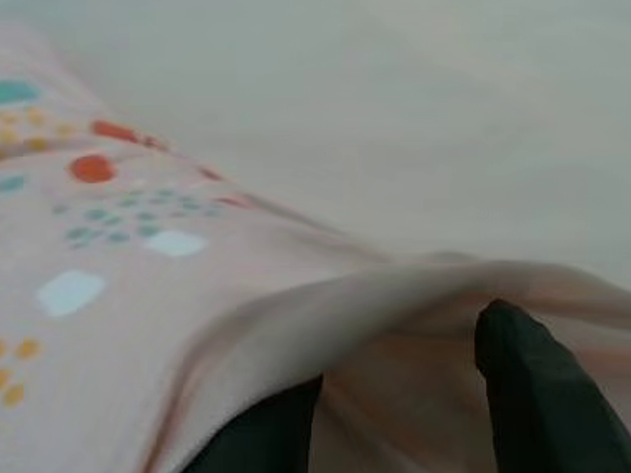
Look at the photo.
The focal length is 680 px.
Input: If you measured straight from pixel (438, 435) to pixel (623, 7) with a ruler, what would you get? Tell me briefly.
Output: Best guess: 363 mm.
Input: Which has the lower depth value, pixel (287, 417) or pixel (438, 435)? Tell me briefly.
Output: Looks like pixel (287, 417).
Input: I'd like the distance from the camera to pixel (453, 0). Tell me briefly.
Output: Roughly 433 mm.
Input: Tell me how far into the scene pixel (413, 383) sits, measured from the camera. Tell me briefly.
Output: That's 104 mm.
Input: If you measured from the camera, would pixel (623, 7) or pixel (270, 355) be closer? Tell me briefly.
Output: Pixel (270, 355) sits closer.
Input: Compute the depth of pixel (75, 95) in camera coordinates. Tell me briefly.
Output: It's about 334 mm away.
